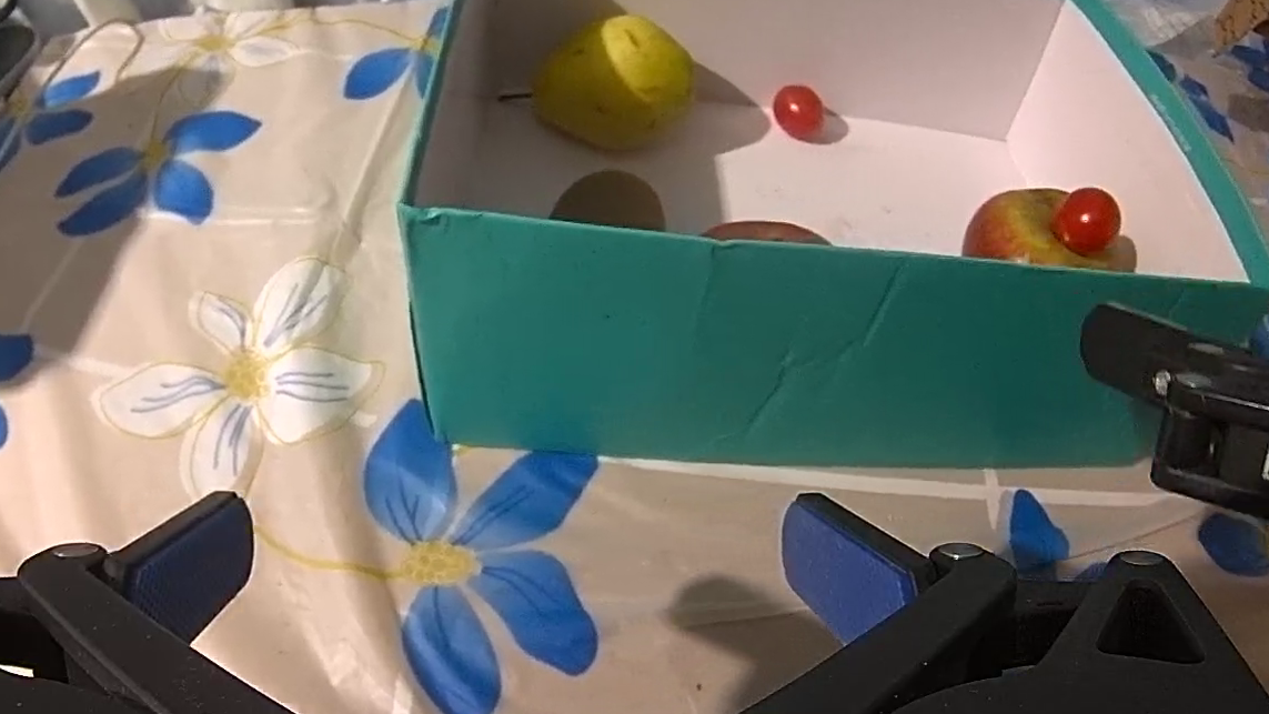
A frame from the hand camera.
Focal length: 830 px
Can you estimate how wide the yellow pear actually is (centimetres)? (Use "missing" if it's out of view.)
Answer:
Around 6.4 cm.
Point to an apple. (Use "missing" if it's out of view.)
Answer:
(x=1011, y=231)
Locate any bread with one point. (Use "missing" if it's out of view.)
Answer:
missing
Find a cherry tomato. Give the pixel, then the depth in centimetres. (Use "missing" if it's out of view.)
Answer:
(x=796, y=108), 37.1 cm
